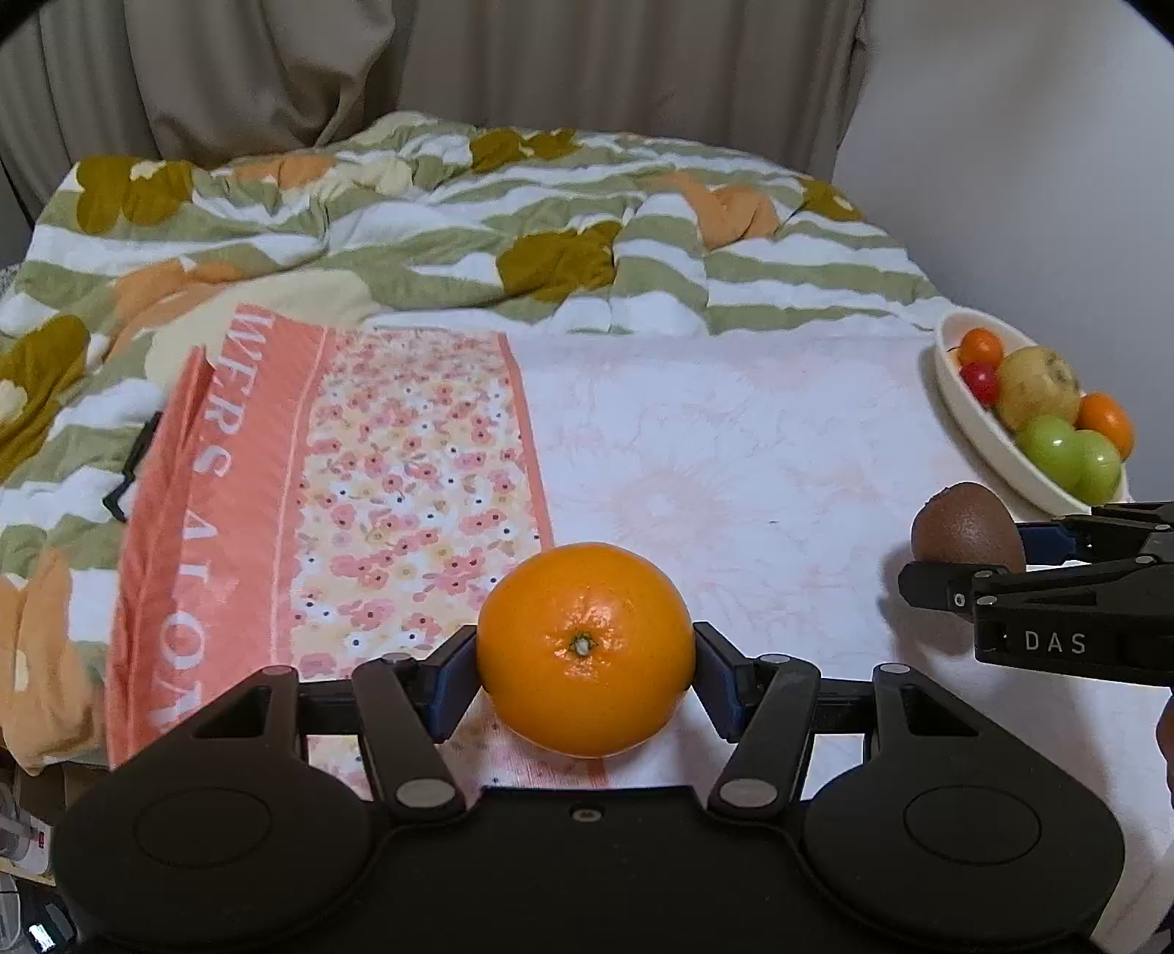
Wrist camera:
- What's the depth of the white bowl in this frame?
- 26.3 cm
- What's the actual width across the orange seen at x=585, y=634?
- 5.3 cm
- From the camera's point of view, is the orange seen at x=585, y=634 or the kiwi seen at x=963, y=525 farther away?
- The kiwi
